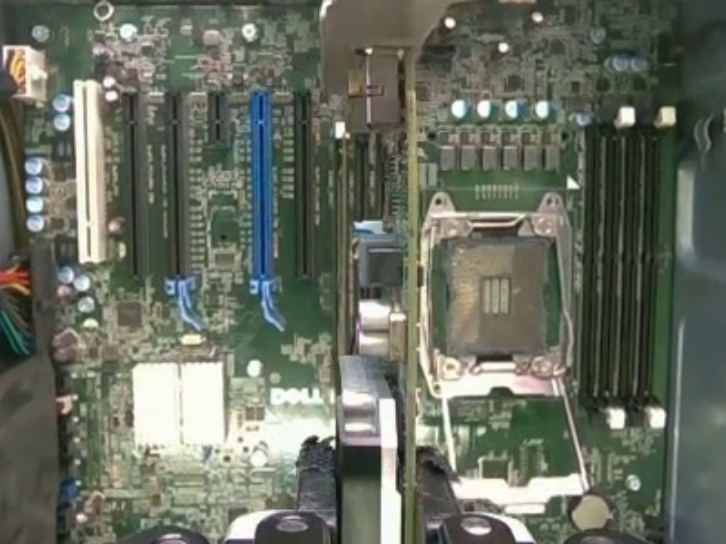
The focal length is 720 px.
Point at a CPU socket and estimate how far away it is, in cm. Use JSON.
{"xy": [496, 269], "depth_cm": 35.6}
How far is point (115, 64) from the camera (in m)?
0.344
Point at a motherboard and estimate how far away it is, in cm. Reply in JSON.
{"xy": [206, 196], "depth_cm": 35.0}
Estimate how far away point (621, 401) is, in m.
0.358
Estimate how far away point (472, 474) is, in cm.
36.6
